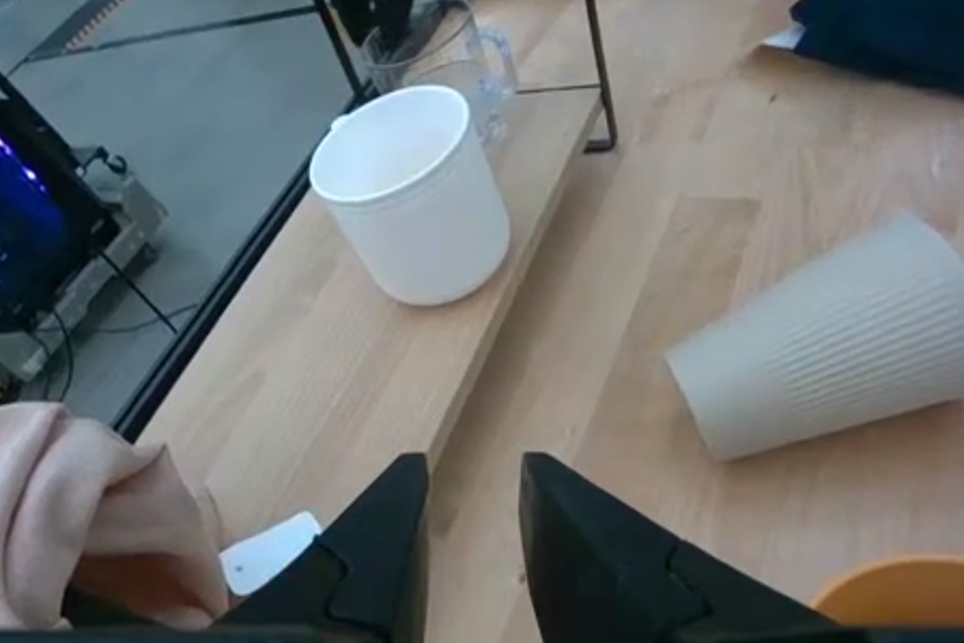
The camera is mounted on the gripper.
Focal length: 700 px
Left of the end effector or right of it, where's the orange cup located at x=919, y=590?
Right
What horizontal-and-vertical displacement aligns the gripper with the white mug located at x=403, y=186?
Left 1.5 centimeters, up 2.5 centimeters
Relative to the TCP, is the ribbed beige cup located at x=868, y=340 off to the right? Reply YES or NO.
YES
Is the gripper going to be short of the white mug located at x=403, y=186 even after moving 50 centimeters in the direction it points? Reply YES or NO.
NO
Along the approach axis only, how far from the fingertips to the ribbed beige cup located at x=868, y=340?
Approximately 15.6 centimeters
